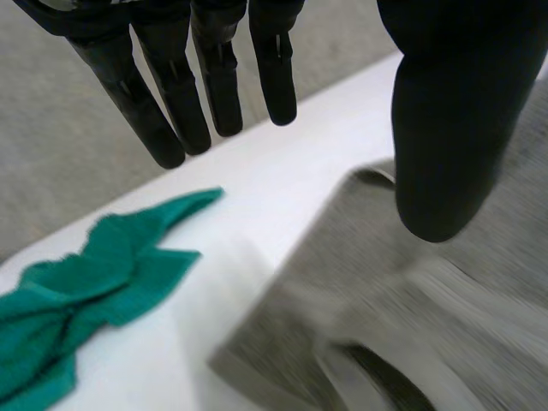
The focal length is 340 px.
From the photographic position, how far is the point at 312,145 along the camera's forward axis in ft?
1.668

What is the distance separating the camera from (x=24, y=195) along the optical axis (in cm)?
58.0

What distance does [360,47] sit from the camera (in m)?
0.727

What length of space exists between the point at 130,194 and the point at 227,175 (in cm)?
24.5

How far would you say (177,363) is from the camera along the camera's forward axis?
28.5 cm

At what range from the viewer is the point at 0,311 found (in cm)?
29.2

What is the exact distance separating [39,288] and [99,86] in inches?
15.51

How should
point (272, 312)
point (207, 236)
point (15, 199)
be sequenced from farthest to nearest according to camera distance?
point (15, 199) > point (207, 236) > point (272, 312)

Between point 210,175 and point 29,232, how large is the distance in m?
0.363

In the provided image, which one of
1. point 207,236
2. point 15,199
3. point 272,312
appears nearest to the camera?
point 272,312

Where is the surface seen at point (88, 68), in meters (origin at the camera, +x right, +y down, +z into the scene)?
(-0.306, -0.230, 0.548)

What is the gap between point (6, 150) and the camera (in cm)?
54.3

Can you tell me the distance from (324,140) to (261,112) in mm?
242

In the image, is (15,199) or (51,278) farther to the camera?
(15,199)

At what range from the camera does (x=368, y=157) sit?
44.9 centimetres

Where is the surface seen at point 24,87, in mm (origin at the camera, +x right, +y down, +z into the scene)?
(-392, -189, 521)

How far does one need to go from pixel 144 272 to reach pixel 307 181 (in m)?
0.225

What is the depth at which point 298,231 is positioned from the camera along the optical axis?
1.222 ft

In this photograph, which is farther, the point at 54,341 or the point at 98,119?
the point at 98,119

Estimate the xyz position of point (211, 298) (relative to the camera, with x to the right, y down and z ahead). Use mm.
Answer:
(-62, 88, 328)

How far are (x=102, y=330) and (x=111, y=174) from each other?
0.384 meters

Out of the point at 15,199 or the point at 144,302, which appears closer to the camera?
the point at 144,302

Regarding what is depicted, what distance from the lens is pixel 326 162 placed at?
463 millimetres
